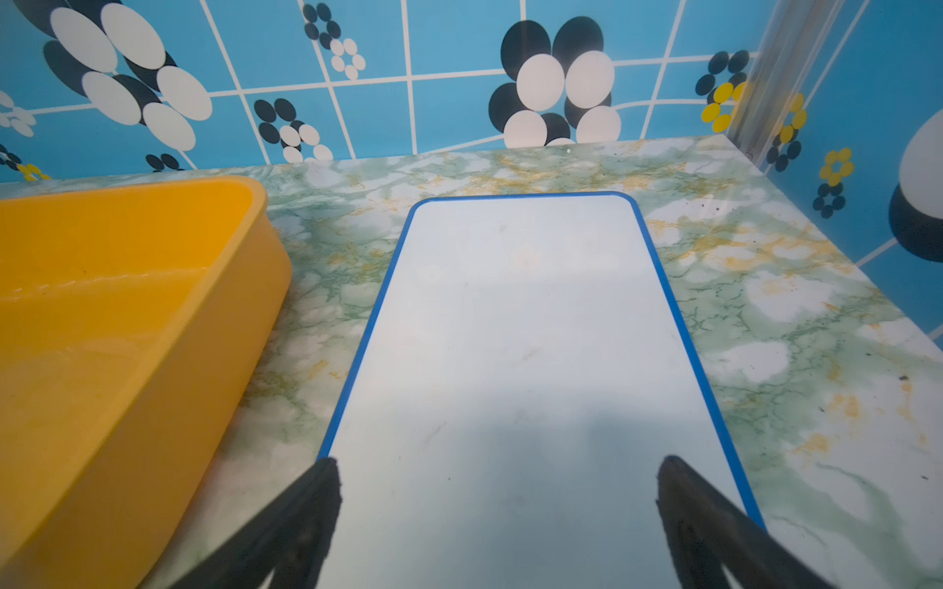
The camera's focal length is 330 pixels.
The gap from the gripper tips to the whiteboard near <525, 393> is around 9.6 centimetres.
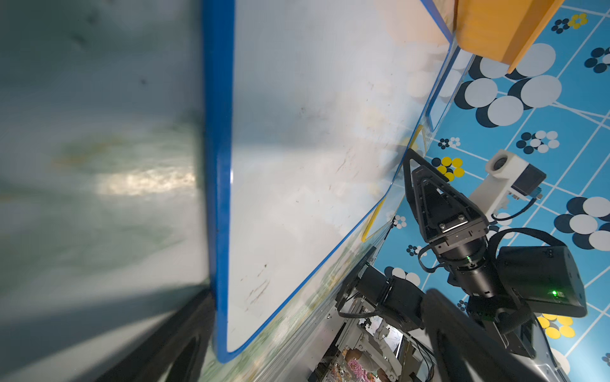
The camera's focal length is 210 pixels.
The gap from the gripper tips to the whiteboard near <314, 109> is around 8.2 centimetres.
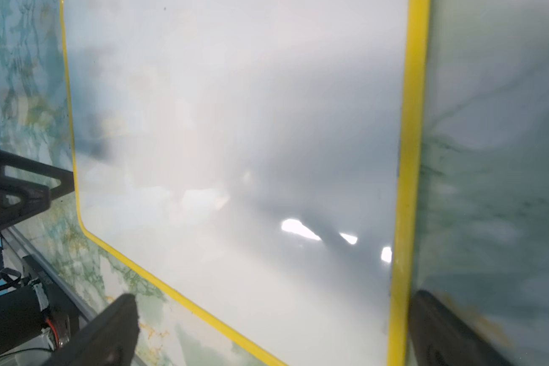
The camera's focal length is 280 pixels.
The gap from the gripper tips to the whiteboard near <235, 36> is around 10.9 centimetres.
